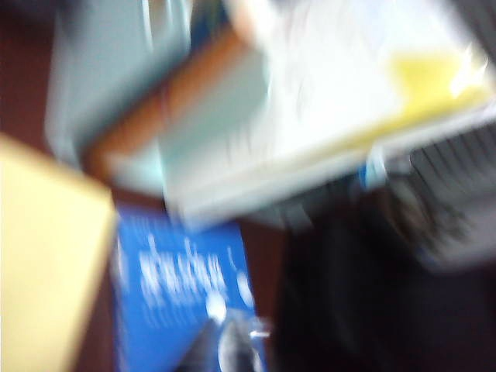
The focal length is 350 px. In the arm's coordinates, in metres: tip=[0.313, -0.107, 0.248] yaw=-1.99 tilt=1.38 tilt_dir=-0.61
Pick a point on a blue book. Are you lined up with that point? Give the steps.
Blue book: at (179, 286)
Going straight down, the gripper lands: below the image
Error right in the image: about 0.104 m
Error up in the image: about 0.131 m
Image right, in the arm's axes = (cos(yaw), sin(yaw)) = (cos(-1.99), sin(-1.99)) = (-0.407, -0.913)
Image up, in the arm's axes = (-sin(yaw), cos(yaw)) = (0.913, -0.407)
Move = error right * image right + error up * image up = 0.104 * (-0.407, -0.913) + 0.131 * (0.913, -0.407) = (0.077, -0.148) m
Goal = tip + move = (0.313, -0.107) + (0.077, -0.148) = (0.390, -0.255) m
Length of the move = sqrt(0.077^2 + (-0.148)^2) = 0.167 m
Lined up (within 0.02 m)? 0.167 >= 0.02, so no
